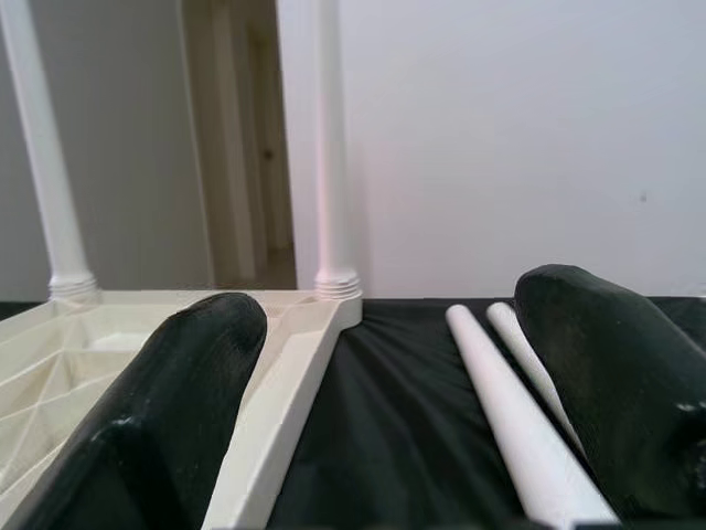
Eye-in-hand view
### distance the point at 651,324 and the point at 548,273
Report lengths in centimetres. Reply in plain English.
Around 2.6 centimeters.

### For this image, determine the depth of the point at 599,293. Report lengths in centimetres. Reply in plain English.
Roughly 7.7 centimeters from the viewpoint.

### please estimate depth for the point at 434,340
Report lengths in centimetres. Reply in plain English.
About 52.6 centimeters.

### Give the 3D distance separating the point at 70,194 and the point at 299,335. Report lengths in centimetres. Reply in plain English.
Approximately 33.7 centimeters.

### I want to know how far the point at 651,324 is from the camera. Report lengths in centimetres. Reply in plain English.
6.8 centimeters from the camera.

### Which is closer: the point at 328,158, the point at 70,194? Reply in plain English.
The point at 328,158 is nearer.

### the depth at the point at 548,273? Report lengths in centimetres. Reply in plain English.
Approximately 9.2 centimeters.

